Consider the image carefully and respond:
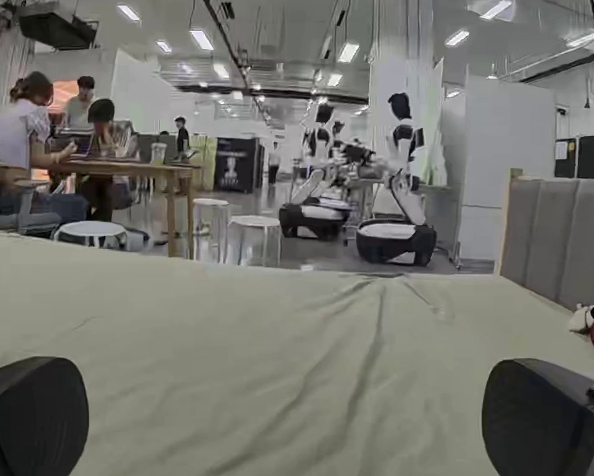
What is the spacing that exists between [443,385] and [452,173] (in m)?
3.136

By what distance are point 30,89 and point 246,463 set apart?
2.108 m

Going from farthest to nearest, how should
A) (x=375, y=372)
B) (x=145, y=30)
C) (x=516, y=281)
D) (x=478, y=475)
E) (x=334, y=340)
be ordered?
(x=145, y=30)
(x=516, y=281)
(x=334, y=340)
(x=375, y=372)
(x=478, y=475)

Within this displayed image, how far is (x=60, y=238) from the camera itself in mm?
1349

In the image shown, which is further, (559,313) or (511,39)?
(511,39)

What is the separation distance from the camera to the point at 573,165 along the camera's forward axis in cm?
353.9

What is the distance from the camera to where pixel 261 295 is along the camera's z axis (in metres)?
0.854

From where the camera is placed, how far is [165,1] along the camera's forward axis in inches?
224.55

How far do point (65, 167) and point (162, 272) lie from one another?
142.3 centimetres

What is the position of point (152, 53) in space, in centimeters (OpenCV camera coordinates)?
(-315.8, -391.9, 655.6)

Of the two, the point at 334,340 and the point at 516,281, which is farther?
the point at 516,281

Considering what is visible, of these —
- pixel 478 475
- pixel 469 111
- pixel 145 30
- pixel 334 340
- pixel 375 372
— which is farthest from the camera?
pixel 145 30

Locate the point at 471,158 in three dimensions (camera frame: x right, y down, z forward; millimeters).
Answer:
(1576, -668, 2897)

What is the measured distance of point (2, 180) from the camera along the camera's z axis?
1.399m

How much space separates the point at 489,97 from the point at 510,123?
0.314 meters

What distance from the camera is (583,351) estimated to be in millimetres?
556

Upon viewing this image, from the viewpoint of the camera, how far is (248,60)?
7.214 metres

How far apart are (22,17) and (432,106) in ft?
22.739

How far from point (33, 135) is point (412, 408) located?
6.506 ft

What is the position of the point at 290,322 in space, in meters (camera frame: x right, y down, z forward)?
(-0.013, 0.173, 0.722)

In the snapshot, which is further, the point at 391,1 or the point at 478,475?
the point at 391,1

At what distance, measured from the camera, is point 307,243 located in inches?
148.82

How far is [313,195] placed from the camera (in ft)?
14.510
